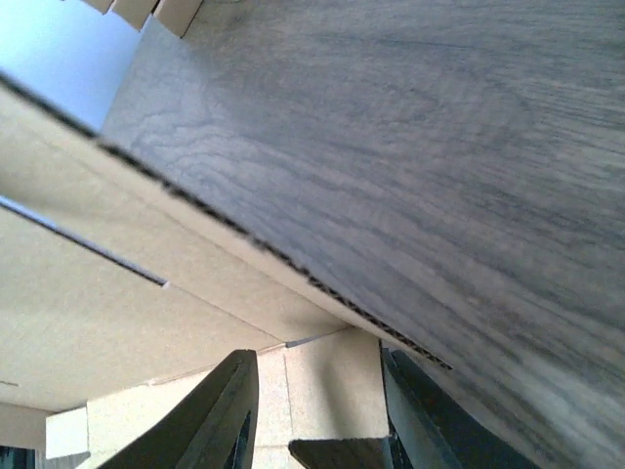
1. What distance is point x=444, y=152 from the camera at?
Measured from the camera, point x=444, y=152 is 13.0 cm away.
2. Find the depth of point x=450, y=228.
The depth at point x=450, y=228 is 12.0 cm.
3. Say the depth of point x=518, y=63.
The camera is separated from point x=518, y=63 by 12.0 cm.
